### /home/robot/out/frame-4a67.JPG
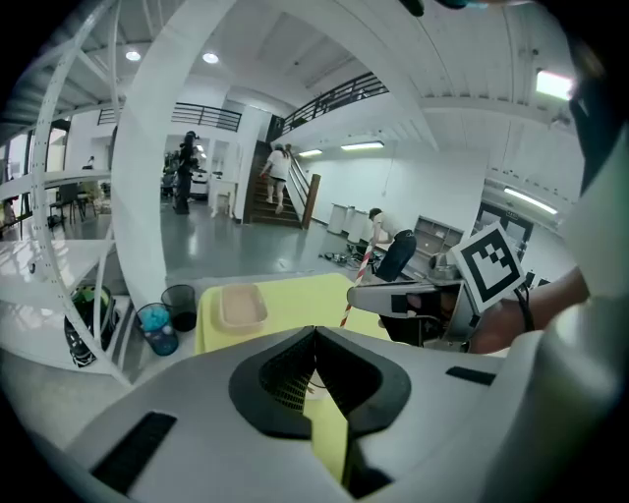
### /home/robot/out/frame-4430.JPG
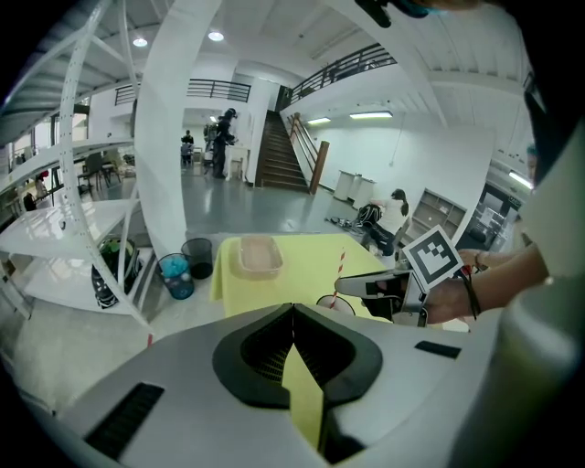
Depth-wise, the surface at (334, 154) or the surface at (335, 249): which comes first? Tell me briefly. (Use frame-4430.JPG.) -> Closer: the surface at (335, 249)
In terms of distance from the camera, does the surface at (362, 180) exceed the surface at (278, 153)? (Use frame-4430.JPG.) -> no
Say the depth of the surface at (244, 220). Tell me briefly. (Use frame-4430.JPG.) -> Approximately 4.8 ft.
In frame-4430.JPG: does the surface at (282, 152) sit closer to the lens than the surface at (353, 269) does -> no
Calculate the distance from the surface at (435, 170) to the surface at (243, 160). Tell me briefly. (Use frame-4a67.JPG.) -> approx 12.3 ft
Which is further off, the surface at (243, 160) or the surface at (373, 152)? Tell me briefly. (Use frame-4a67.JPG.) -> The surface at (373, 152) lies farther out.
